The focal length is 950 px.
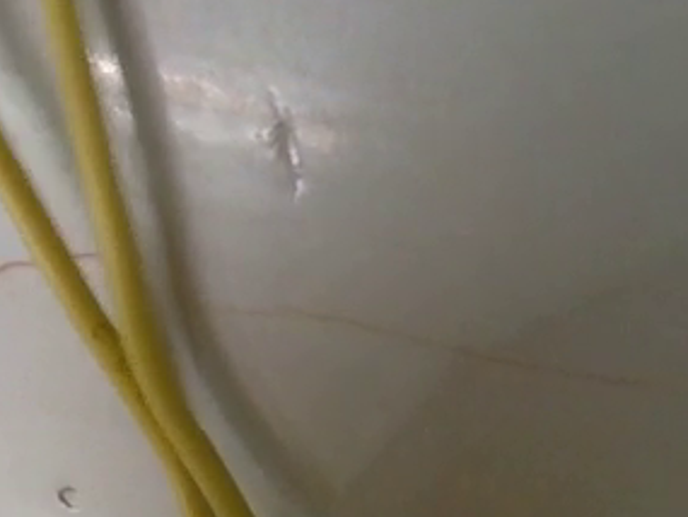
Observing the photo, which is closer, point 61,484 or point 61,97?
point 61,97

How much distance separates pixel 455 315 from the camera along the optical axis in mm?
74

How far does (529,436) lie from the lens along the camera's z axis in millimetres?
76

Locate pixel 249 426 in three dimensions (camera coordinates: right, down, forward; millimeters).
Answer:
(-9, 15, 85)

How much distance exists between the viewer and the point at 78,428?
0.093m

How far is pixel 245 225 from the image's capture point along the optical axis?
7.6cm

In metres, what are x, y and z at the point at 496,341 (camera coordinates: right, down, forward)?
(0.012, 0.006, 0.074)

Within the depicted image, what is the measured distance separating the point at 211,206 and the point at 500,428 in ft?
0.097

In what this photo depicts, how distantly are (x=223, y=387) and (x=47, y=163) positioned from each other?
0.081 ft

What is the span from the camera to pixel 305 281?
0.251ft

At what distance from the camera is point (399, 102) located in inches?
2.66

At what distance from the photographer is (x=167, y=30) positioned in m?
0.070

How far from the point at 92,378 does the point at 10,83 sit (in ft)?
0.094

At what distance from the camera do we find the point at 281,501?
0.088 meters

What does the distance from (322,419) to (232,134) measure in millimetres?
26

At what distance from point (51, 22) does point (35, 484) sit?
0.169ft

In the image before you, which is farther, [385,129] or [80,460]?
[80,460]

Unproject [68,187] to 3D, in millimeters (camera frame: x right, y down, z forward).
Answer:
(-23, -6, 80)

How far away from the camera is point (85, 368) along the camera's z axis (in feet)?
0.292

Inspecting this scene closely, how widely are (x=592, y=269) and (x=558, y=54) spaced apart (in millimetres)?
16

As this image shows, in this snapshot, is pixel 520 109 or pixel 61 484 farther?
pixel 61 484
